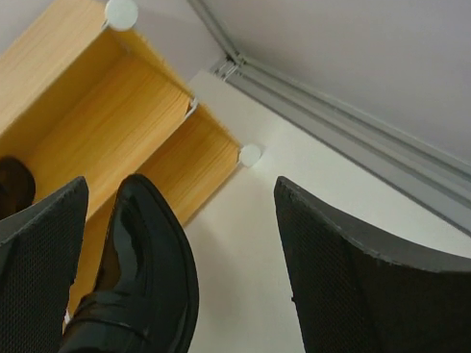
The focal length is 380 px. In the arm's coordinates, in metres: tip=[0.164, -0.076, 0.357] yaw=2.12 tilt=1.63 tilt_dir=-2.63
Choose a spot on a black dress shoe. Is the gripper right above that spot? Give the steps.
Black dress shoe: at (139, 314)
Where the gripper would land: below the image
Error right in the image ≈ -0.138 m
Error up in the image ≈ 0.015 m
Image right, in the arm's axes = (cos(yaw), sin(yaw)) = (cos(2.12), sin(2.12)) = (-0.522, 0.853)
Image up, in the arm's axes = (-sin(yaw), cos(yaw)) = (-0.853, -0.522)
Move = error right × image right + error up × image up = -0.138 × (-0.522, 0.853) + 0.015 × (-0.853, -0.522) = (0.059, -0.126) m
New position = tip + move = (0.164, -0.076) + (0.059, -0.126) = (0.223, -0.202) m
Distance to move = √(0.059² + (-0.126)²) = 0.139 m
Lined up (within 0.02 m)? 0.139 ≥ 0.02, so no
